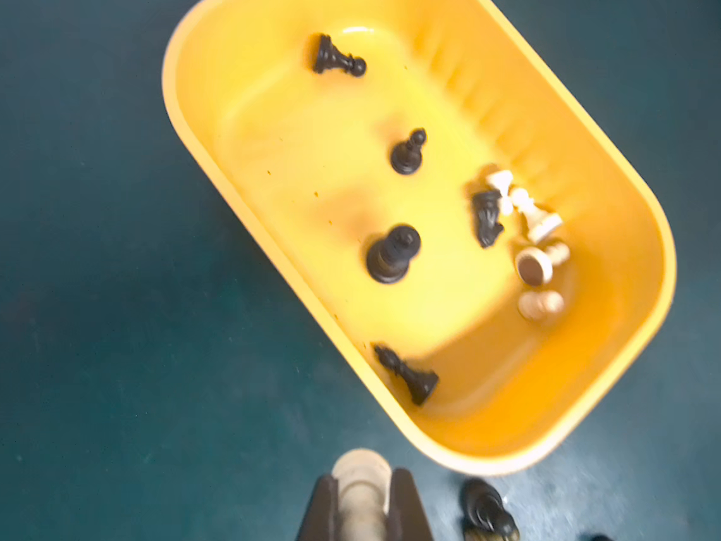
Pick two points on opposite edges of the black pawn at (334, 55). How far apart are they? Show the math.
Physical size ~ 3.0 cm
Endpoints: (317, 52), (365, 63)
Size in pixels = sqrt((365 - 317)**2 + (63 - 52)**2) = 49 px
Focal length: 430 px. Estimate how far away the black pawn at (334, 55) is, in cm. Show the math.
Depth = focal length * physical size / size in pixels = 430 * 3.0 / 49 = 26.3 cm
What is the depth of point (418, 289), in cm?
24.4
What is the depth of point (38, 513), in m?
0.21
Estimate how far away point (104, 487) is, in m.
0.21
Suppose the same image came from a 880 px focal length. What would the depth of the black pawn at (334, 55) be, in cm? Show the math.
Depth = focal length * physical size / size in pixels = 880 * 3.0 / 49 = 53.9 cm
